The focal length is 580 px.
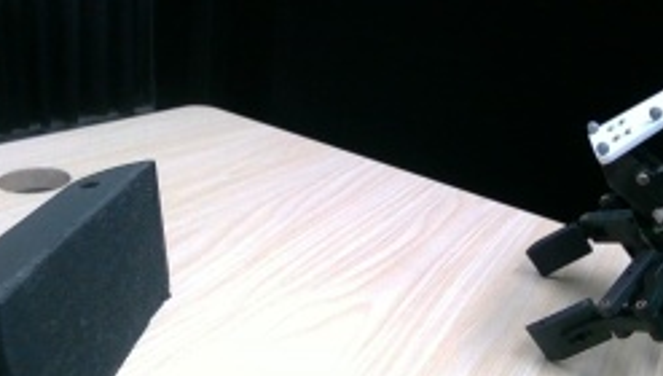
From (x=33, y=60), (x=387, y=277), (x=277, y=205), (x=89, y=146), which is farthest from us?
(x=33, y=60)

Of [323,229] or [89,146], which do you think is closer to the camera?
[323,229]

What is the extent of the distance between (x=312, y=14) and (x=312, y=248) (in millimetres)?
1305

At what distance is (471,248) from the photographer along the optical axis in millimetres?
435

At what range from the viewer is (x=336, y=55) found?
158.5 centimetres

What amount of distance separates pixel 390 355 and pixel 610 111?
39.36 inches

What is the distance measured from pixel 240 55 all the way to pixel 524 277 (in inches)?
58.41

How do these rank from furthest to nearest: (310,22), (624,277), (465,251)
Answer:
(310,22)
(465,251)
(624,277)

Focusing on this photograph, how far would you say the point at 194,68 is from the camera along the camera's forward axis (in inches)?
67.81

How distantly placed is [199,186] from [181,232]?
0.076 meters

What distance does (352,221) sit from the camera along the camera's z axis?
454 mm

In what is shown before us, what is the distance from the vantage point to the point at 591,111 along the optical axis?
1.152 m

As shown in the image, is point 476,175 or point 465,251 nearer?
point 465,251

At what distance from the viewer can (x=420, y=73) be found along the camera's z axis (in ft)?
4.640

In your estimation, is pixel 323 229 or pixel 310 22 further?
pixel 310 22

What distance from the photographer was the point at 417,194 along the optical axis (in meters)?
0.514

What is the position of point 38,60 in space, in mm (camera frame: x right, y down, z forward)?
(-1150, -508, 2375)

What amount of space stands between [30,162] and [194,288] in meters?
0.230

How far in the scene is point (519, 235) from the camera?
464 millimetres

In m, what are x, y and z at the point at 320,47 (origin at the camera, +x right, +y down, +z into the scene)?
(-0.028, -0.394, 1.614)

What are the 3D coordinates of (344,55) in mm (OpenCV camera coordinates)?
(39, -361, 1565)

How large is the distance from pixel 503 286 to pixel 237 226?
191 millimetres

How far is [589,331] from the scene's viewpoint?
0.298 metres
